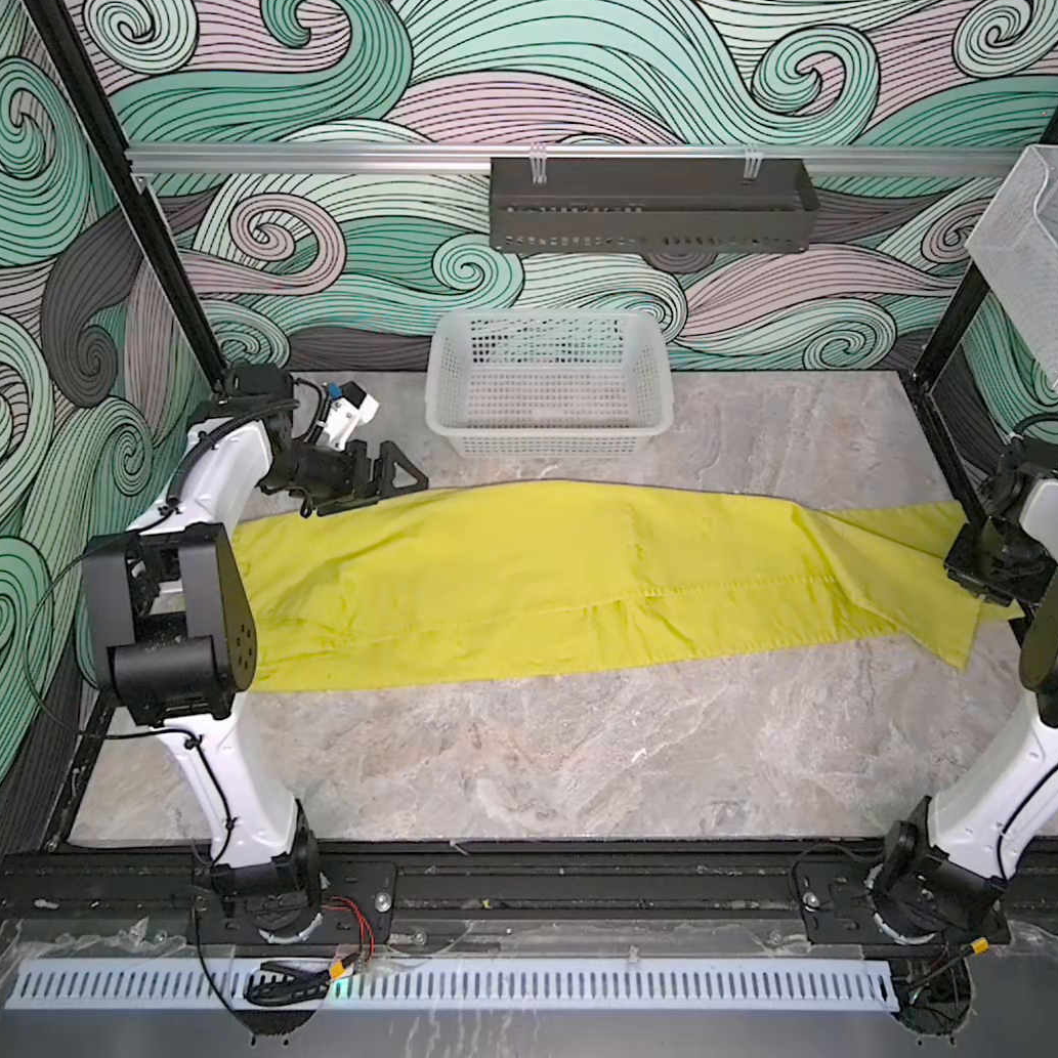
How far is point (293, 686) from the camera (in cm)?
90.2
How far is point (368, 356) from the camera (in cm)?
124.3
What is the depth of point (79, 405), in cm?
90.6
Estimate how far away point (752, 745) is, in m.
0.858
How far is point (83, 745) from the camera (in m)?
0.903
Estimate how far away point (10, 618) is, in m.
0.789
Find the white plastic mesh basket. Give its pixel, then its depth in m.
(508, 385), 1.214 m
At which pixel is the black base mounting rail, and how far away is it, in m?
(34, 893), 0.772 m
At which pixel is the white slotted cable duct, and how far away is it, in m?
(36, 985), 0.711 m
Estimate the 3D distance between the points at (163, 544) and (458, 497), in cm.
54.4
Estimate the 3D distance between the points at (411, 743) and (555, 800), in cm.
17.7
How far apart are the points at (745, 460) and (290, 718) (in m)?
0.717
